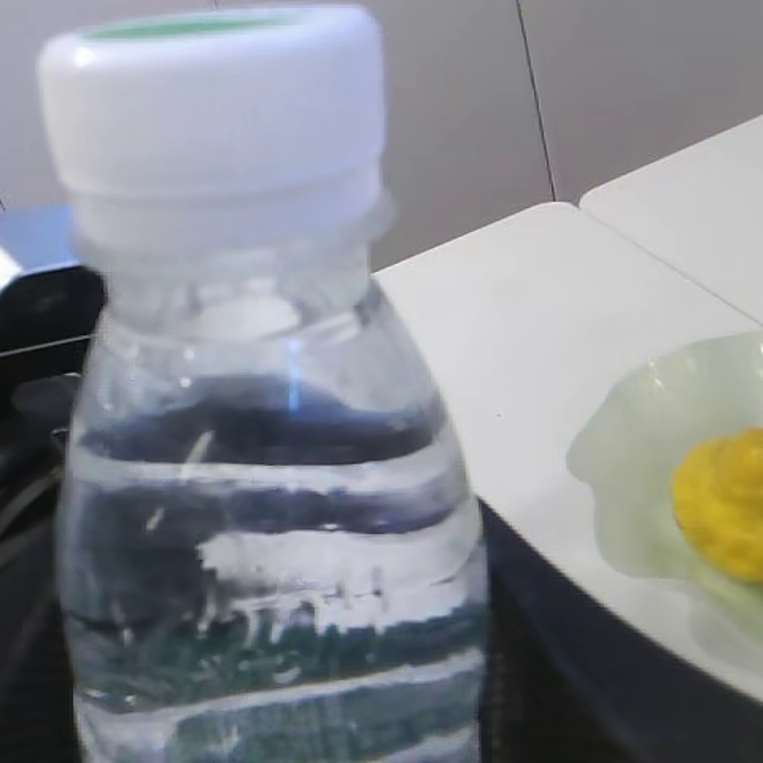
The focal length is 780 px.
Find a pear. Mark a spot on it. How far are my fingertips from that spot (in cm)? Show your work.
Where the fingertips would meet: at (271, 513), depth ≈ 12.1 cm
Pear: at (736, 501), depth ≈ 37.6 cm
Ahead = object depth − fingertip depth = 37.6 − 12.1 = 25.5 cm
Right of the fingertips ≈ 22.0 cm
Down from the fingertips ≈ 4.7 cm
Distance = √(ahead² + right² + down²) = √(25.5² + 22.0² + 4.7²) = 34.0 cm
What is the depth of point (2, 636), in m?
0.079
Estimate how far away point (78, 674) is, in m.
0.088
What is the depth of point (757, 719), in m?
0.064
